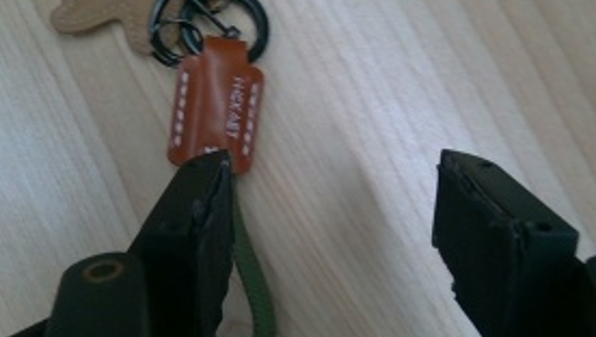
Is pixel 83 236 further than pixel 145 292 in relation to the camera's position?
Yes

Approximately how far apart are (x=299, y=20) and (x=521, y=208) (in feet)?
0.323

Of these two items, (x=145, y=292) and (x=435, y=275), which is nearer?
(x=145, y=292)

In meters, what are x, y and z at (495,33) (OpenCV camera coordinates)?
(0.063, -0.043, 0.148)

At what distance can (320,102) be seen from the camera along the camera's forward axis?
14.7 centimetres

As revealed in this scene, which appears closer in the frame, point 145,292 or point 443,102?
point 145,292

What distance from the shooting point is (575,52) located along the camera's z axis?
14.8 centimetres

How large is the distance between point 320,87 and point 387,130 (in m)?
0.025

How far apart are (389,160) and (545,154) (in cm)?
4.9

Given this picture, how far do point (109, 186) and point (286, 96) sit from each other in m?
0.062

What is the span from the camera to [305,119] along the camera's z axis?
147 mm

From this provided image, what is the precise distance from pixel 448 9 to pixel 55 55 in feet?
0.414

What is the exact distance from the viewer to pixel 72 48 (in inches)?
5.84

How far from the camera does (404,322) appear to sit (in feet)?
0.476

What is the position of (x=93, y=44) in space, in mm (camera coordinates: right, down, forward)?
(-65, -40, 148)

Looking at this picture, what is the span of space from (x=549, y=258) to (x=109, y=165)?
125mm

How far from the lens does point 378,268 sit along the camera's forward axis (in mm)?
146

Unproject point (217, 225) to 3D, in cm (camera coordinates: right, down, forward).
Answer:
(-1.4, 1.0, 8.1)

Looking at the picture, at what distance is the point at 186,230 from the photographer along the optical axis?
70mm

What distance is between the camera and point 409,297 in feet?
0.477

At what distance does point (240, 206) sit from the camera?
146 millimetres
